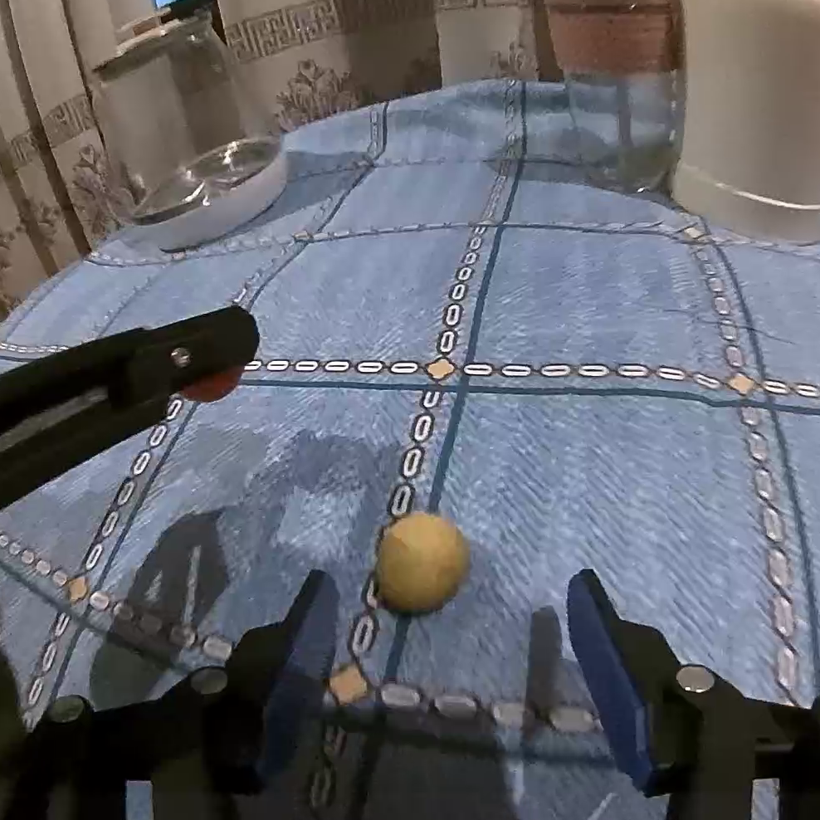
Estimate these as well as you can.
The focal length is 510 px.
Moving the white thermos away from the photo's centre by pulling: which side is the puller on, right or left?
Right.
If I put my fingers on the left side of the round yellow fruit at (422, 563), from the camera's view, are they between the round yellow fruit at (422, 563) and the white thermos?
No.
